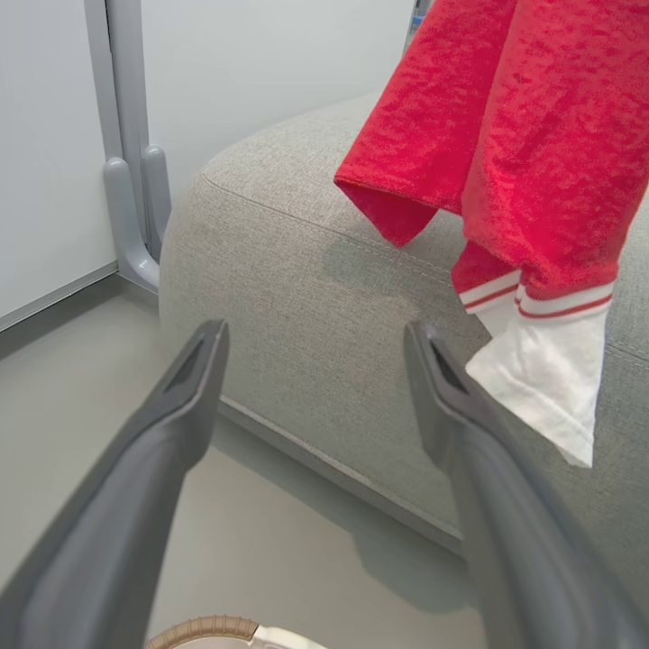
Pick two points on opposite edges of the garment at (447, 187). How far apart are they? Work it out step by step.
Actual size ≈ 15.3 cm
Opposite edges: (342, 163), (627, 229)
Apparent size = √((627 − 342)² + (229 − 163)²) = 293 px
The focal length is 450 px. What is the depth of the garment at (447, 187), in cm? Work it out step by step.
Depth = focal length × actual size / apparent size = 450 × 15.3 / 293 = 23.5 cm
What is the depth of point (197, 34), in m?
0.60
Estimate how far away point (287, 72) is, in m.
0.81
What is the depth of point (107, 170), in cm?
56.3
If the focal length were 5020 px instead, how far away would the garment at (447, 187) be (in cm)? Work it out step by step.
Depth = focal length × actual size / apparent size = 5020 × 15.3 / 293 = 262.1 cm
